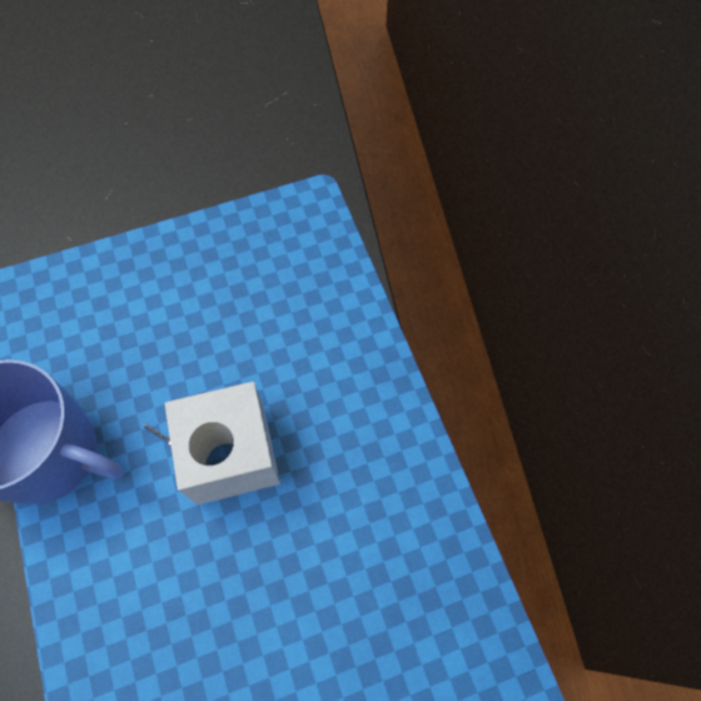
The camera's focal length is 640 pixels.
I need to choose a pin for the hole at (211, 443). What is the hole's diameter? 1.3 inches
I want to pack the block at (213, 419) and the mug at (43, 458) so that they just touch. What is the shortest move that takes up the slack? 1.7 inches
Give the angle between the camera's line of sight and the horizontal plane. 67 degrees
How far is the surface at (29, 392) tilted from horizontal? 85 degrees
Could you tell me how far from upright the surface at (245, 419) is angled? 90 degrees
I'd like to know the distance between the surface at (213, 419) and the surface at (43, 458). 4.7 inches
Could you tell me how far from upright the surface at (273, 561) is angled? 90 degrees
